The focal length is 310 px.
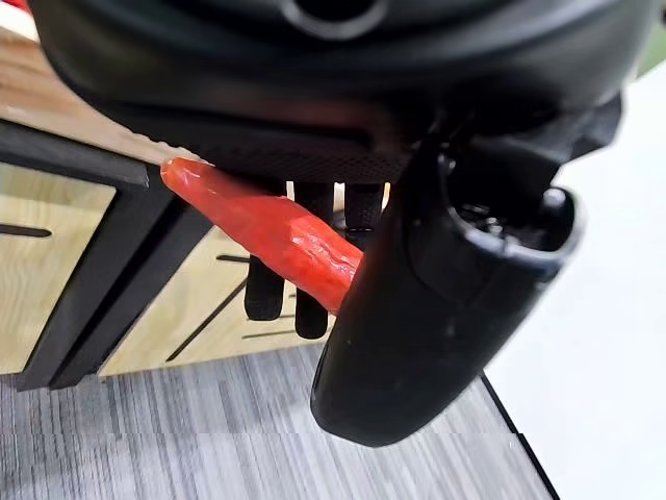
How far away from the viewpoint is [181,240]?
349mm

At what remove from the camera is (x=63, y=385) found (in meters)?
0.57

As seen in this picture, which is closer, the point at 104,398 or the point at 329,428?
the point at 329,428

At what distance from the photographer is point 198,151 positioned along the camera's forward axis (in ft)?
0.25

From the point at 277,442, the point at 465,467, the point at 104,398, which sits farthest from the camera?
the point at 465,467

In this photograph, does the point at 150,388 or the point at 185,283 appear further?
the point at 150,388

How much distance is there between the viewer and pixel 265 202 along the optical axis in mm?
109

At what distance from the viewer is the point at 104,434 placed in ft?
1.94

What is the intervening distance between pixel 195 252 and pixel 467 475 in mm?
1403

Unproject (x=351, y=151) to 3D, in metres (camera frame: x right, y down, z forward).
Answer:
(0.001, -0.022, 0.063)

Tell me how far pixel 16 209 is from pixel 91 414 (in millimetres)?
532

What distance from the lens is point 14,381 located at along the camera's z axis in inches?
21.25

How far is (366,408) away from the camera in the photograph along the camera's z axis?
71 millimetres

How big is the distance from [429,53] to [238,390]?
90.5cm

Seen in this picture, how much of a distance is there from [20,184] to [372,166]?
0.29 m

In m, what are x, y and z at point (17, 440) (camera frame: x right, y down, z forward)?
(-0.547, 0.293, 0.505)

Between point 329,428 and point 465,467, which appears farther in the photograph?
point 465,467

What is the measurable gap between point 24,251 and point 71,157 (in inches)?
5.71

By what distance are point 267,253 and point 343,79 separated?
0.08 metres

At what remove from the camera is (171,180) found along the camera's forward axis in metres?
0.11

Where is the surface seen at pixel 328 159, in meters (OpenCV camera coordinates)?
(-0.005, -0.026, 0.080)

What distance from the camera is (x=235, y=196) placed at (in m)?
0.11

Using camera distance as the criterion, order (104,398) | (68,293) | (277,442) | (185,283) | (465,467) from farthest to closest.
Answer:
(465,467) → (277,442) → (104,398) → (185,283) → (68,293)
